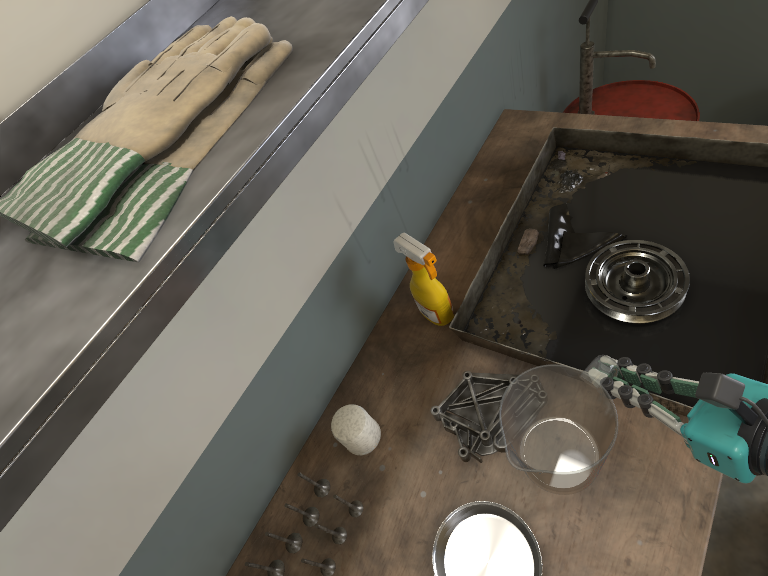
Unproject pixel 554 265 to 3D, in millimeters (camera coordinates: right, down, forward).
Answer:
(333, -44, 923)

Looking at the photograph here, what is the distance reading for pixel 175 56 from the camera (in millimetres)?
402

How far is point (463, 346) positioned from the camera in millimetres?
898

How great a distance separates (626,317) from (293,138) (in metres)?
0.673

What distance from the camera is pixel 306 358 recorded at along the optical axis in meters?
0.828

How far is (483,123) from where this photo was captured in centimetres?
118.6

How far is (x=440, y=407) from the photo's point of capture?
2.666ft

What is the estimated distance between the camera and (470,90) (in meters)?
1.083

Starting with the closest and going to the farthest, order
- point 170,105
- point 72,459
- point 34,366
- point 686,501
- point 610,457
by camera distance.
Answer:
point 34,366 → point 170,105 → point 72,459 → point 686,501 → point 610,457

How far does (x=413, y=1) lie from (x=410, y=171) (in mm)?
533

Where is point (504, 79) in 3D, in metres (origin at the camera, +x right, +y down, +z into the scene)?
(0.312, -0.539, 1.224)

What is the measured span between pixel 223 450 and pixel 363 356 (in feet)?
1.082

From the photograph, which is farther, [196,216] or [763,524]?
[763,524]

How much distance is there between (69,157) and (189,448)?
445 mm

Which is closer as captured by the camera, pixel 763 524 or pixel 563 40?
pixel 763 524

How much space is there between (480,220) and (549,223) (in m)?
0.157

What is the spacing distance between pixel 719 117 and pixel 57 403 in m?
2.487

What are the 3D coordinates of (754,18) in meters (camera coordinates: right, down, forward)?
(1.306, -0.950, 1.668)

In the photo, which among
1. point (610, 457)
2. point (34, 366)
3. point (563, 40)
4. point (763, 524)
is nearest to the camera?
point (34, 366)

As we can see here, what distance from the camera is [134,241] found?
0.961ft

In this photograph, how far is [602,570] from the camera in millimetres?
642

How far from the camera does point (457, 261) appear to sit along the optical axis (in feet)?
3.339
